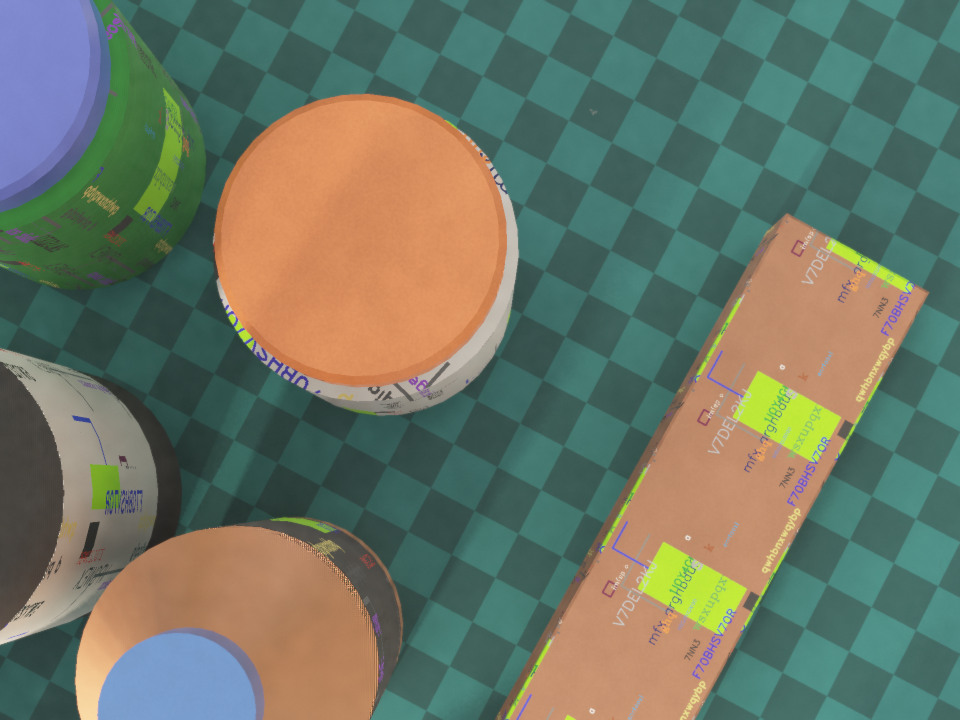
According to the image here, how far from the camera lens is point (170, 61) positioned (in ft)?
1.778

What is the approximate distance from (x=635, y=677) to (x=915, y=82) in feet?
0.670

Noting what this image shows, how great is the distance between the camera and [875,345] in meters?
0.497

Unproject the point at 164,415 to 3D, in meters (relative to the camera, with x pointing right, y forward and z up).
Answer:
(-0.097, 0.534, -0.017)

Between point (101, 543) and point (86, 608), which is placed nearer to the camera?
point (101, 543)

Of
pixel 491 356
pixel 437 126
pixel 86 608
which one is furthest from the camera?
pixel 491 356

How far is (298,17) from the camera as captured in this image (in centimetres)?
54.3

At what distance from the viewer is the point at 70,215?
0.429 meters

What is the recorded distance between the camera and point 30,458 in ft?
1.174

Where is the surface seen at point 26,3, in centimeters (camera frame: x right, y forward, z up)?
(-10.4, 40.0, 8.2)

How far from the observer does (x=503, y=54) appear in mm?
542

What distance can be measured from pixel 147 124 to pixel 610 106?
0.159 m

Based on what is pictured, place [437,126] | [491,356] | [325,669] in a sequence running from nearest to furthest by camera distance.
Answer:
[325,669]
[437,126]
[491,356]

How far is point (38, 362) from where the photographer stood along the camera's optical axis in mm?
439

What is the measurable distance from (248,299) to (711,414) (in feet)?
0.479

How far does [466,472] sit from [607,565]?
6.1 centimetres

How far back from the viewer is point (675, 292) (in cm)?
53.6

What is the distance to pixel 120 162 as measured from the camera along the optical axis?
430 millimetres

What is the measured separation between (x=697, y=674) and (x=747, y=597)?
0.085 feet

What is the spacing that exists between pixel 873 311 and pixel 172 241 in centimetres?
20.8

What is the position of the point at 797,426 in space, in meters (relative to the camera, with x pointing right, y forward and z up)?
(0.090, 0.495, -0.019)

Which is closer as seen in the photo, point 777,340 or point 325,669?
point 325,669

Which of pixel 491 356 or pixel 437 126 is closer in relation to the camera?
pixel 437 126
